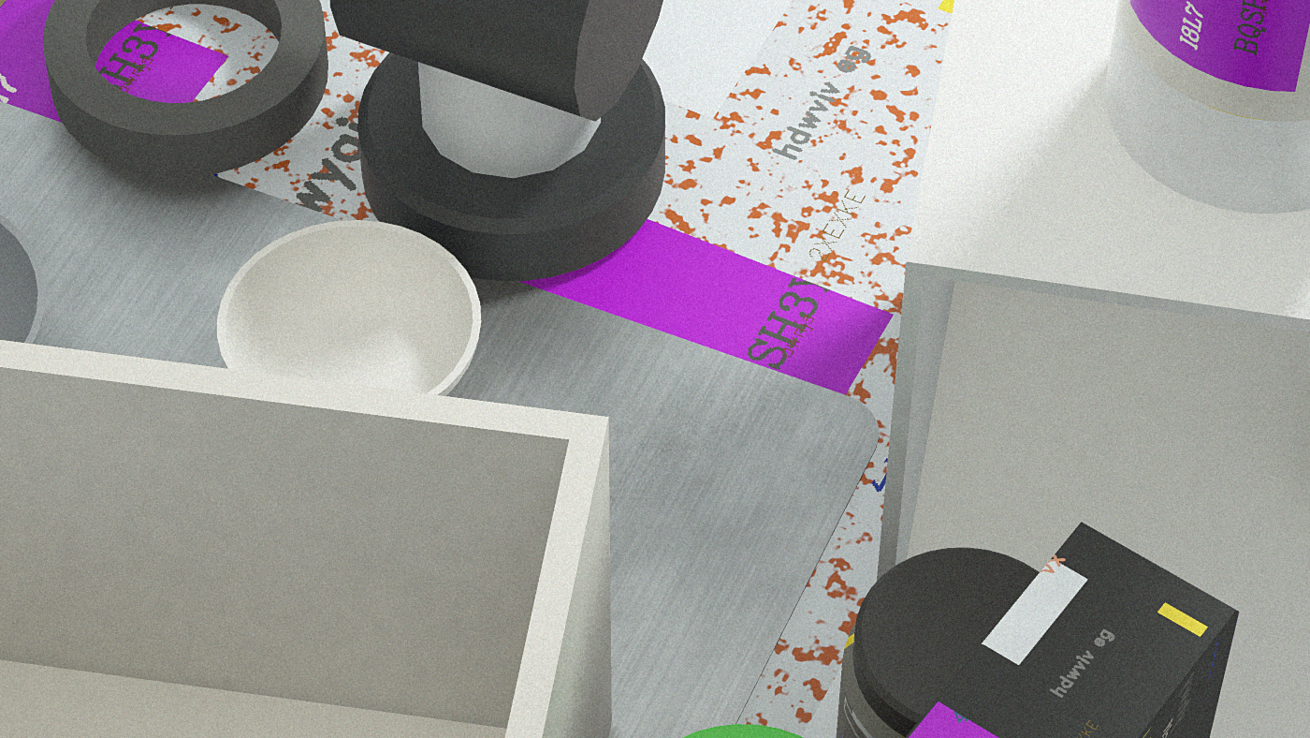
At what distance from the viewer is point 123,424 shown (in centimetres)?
109.6

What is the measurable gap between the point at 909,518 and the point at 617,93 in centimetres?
19.9

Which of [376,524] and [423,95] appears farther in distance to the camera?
[423,95]

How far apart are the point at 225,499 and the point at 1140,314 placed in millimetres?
375

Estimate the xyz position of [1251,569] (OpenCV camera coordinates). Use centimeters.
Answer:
(21.0, 7.1, 124.0)

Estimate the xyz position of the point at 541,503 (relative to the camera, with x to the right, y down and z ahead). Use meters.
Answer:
(-0.035, 0.042, 1.094)

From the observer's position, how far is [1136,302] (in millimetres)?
1019

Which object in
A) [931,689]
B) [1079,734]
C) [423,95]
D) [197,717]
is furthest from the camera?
[423,95]

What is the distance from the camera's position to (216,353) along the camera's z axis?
1.30m

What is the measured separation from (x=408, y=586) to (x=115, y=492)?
9.9 cm

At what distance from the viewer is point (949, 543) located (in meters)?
1.25

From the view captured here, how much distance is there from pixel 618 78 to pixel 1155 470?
0.24m

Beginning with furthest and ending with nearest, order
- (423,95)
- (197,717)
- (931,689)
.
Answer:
(423,95) → (197,717) → (931,689)

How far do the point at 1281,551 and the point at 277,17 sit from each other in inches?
17.52

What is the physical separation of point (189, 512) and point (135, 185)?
0.852 feet

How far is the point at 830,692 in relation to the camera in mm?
1214

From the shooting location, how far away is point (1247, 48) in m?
0.98

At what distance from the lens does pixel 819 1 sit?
1.42 m

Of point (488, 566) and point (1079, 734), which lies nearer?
point (1079, 734)

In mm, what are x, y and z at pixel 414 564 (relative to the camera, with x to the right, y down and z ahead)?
(-77, 63, 1131)

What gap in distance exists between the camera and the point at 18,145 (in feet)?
4.49

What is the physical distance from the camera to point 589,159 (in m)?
1.32
